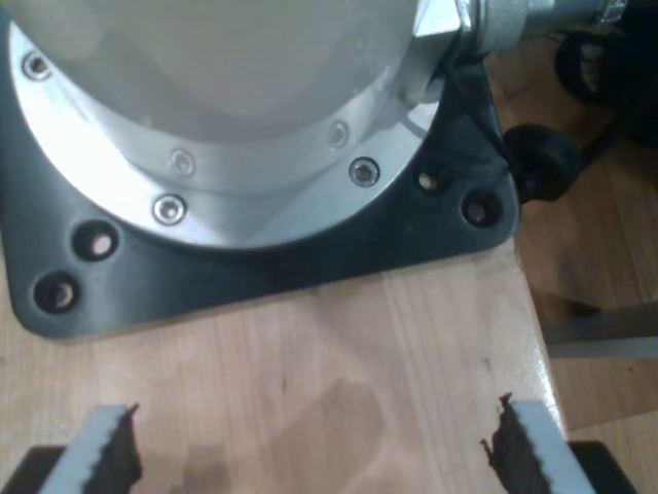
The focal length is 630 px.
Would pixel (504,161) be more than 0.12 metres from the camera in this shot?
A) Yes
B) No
A

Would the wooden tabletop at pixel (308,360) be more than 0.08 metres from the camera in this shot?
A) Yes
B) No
A

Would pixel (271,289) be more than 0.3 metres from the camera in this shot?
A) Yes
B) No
B

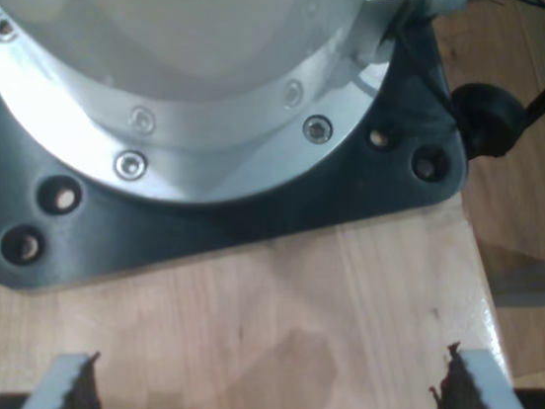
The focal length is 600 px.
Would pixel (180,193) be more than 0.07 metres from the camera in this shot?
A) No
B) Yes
B

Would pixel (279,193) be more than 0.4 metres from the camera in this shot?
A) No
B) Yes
A

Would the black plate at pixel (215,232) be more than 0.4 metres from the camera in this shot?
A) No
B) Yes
A

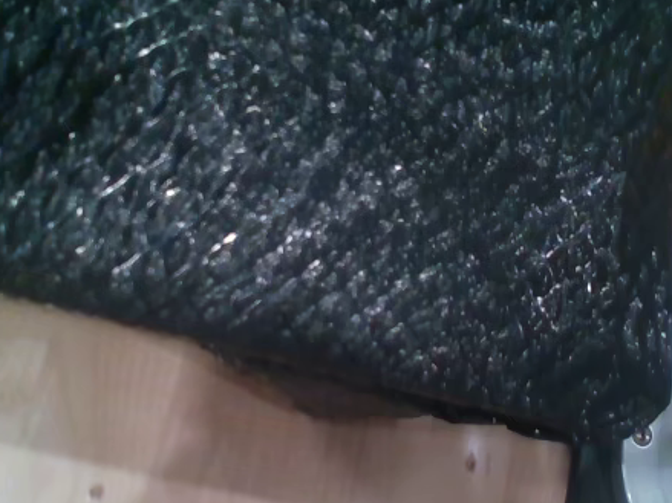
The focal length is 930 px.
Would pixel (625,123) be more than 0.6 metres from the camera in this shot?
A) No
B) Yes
A

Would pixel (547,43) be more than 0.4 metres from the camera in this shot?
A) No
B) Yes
A

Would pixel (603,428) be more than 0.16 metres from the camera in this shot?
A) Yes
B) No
A

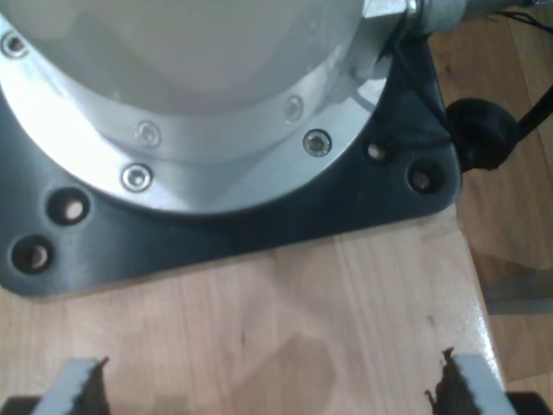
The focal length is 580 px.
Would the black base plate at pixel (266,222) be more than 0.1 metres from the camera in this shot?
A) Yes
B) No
A

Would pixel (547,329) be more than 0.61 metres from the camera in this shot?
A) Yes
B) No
A

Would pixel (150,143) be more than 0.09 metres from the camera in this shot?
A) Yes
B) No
A

